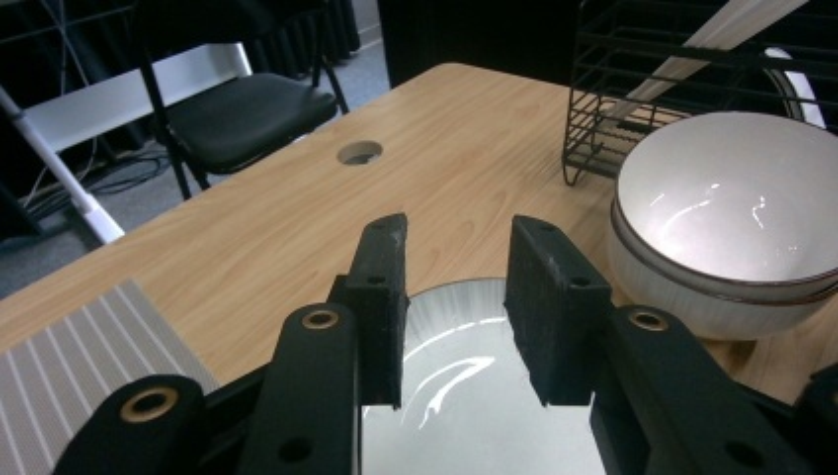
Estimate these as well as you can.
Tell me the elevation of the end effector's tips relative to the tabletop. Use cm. ~15.3 centimetres
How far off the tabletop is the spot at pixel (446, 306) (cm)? ~3.4 centimetres
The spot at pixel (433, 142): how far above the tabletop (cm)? ~0.0 centimetres
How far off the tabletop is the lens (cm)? ~23.4 centimetres
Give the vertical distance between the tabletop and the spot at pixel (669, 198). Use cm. ~6.9 centimetres
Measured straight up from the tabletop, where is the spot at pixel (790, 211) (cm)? ~7.5 centimetres
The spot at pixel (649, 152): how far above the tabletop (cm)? ~8.8 centimetres
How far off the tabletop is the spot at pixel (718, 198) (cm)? ~6.9 centimetres
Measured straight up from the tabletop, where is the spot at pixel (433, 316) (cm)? ~3.2 centimetres
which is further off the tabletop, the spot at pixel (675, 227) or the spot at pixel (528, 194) the spot at pixel (675, 227)
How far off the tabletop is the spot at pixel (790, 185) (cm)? ~8.0 centimetres
